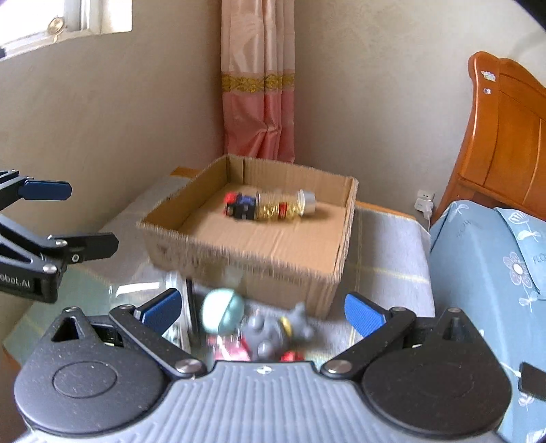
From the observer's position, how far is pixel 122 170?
1.577 feet

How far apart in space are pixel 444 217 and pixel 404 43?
2.276 feet

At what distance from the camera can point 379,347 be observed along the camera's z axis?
0.063m

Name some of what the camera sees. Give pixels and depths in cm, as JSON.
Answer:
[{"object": "pink curtain", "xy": [257, 102], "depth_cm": 68.9}, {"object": "small black cube", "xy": [240, 206], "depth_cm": 38.1}, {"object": "open cardboard box", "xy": [259, 262], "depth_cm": 25.3}, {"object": "pale teal-and-white ball", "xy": [221, 309], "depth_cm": 26.8}, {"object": "grey-covered desk", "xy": [385, 258], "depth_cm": 36.5}, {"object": "grey knobbed toy", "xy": [273, 332], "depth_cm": 23.0}]

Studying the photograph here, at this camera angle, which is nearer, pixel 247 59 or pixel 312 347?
pixel 312 347

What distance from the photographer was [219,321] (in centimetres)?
25.7

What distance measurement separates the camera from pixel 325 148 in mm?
1040

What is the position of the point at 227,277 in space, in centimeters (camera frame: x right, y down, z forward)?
(-4.1, 5.1, 28.6)

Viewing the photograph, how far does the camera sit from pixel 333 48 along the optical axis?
76.5cm

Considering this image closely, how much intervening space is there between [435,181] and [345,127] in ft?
1.549

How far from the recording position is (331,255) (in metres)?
0.347

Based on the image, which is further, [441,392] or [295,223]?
[295,223]

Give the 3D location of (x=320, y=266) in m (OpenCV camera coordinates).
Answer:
(0.075, 0.044, 0.329)

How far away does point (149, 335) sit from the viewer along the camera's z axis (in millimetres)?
69

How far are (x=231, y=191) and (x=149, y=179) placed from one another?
25.2 centimetres

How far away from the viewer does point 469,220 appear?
2.076 feet

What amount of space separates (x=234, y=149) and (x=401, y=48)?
0.764 m

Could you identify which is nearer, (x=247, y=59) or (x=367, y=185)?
(x=247, y=59)
